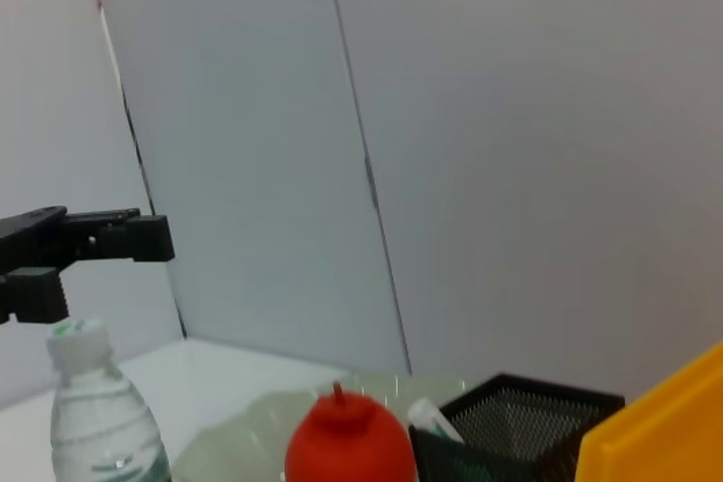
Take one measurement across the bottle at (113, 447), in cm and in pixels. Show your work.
Real span ~ 5.7 cm
Endpoints: (53, 462), (159, 436)
Span in pixels = sqrt((159 - 53)**2 + (462 - 436)**2) = 109 px
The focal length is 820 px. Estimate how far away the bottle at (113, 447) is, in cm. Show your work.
Distance = focal length * real span / span in pixels = 820 * 5.7 / 109 = 42.9 cm
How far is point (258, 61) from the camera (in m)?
0.785
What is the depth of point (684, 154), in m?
0.497
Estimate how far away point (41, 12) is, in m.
0.947
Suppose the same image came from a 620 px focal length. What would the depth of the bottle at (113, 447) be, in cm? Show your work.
Distance = focal length * real span / span in pixels = 620 * 5.7 / 109 = 32.4 cm
